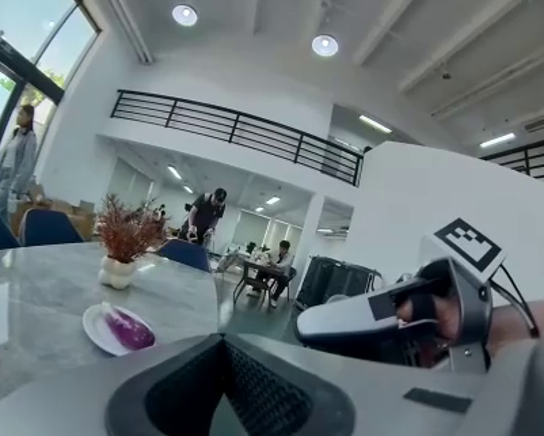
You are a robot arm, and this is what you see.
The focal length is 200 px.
Relative to the camera, is pixel <177, 254> farther off than pixel <331, 121>? Write 1 for yes and 0 for no.
Answer: 0
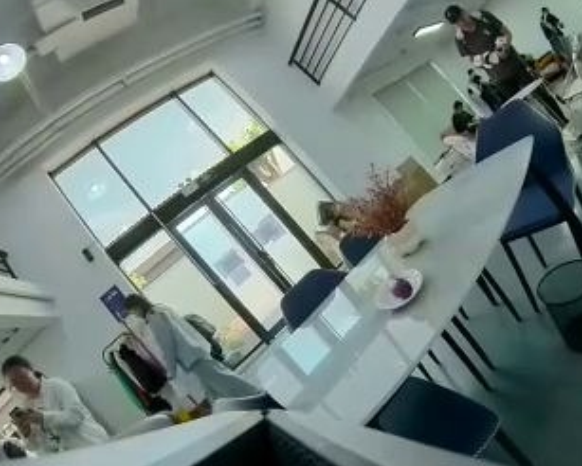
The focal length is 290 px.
Relative to the camera, is pixel <497, 406> farther off than pixel <137, 146>? Write 1 for yes and 0 for no.
Answer: 0
